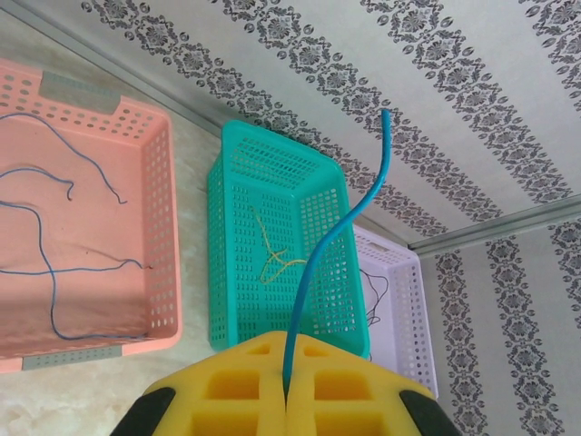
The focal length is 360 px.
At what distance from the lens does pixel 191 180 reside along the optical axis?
1.842 ft

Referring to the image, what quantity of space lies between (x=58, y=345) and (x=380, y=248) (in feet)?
1.926

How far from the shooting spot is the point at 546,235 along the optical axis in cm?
78.3

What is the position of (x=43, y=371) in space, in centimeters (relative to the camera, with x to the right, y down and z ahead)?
(-24.9, 15.6, 36.4)

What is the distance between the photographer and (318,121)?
63.3 centimetres

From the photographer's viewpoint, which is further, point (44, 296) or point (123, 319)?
point (123, 319)

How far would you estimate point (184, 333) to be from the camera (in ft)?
1.566

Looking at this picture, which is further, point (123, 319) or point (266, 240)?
point (266, 240)

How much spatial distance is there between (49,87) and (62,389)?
32.3 cm

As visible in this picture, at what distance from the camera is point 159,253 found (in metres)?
0.442

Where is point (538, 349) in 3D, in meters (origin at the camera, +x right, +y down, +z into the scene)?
(0.517, 0.260, 0.717)

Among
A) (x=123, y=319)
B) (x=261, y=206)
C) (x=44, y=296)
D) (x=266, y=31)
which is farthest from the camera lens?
(x=261, y=206)

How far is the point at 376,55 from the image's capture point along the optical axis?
1.676 feet

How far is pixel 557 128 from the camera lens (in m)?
0.597

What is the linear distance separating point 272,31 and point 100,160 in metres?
0.292

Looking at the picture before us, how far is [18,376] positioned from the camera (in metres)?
0.351

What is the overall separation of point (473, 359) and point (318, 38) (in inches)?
29.45

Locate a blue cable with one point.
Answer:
(329, 234)
